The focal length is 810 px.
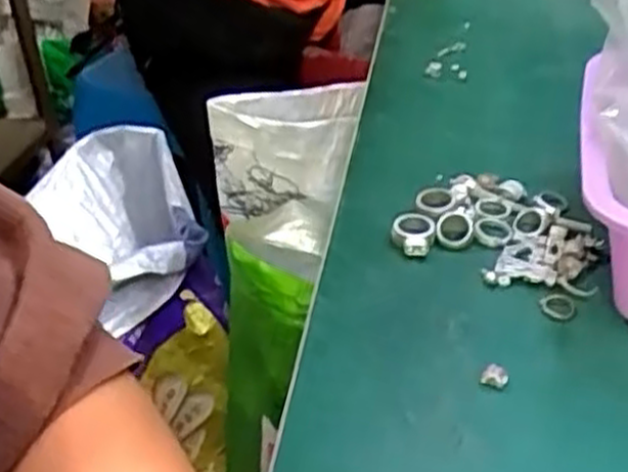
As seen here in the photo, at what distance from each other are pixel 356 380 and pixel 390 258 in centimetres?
10.6

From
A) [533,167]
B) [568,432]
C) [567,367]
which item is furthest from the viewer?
[533,167]

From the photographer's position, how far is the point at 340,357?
41.3 cm

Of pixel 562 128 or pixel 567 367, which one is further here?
pixel 562 128

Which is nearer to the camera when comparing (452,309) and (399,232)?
(452,309)

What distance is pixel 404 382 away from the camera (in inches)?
15.57

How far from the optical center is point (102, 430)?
0.279 m

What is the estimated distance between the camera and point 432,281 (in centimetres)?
46.1

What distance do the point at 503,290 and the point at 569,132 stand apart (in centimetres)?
20.4

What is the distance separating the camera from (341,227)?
501 millimetres

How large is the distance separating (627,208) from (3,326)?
26.6cm

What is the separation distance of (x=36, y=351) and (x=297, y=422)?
146 mm

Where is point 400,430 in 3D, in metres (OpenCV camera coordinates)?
(0.040, 0.091, 0.371)

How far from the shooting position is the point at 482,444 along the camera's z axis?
14.14 inches

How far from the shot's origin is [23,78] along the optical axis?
172.1 cm

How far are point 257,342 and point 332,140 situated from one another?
22.1 centimetres

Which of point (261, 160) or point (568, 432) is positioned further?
point (261, 160)

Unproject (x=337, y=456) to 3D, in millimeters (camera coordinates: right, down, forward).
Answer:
(10, 100, 361)

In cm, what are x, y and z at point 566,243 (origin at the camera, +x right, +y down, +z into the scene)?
(15.1, 0.4, 47.5)

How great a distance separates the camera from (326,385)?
396 mm

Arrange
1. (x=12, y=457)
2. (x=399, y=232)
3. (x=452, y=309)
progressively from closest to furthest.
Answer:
(x=12, y=457), (x=452, y=309), (x=399, y=232)

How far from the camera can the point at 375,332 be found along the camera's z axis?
1.402 feet

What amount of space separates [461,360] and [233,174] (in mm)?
447
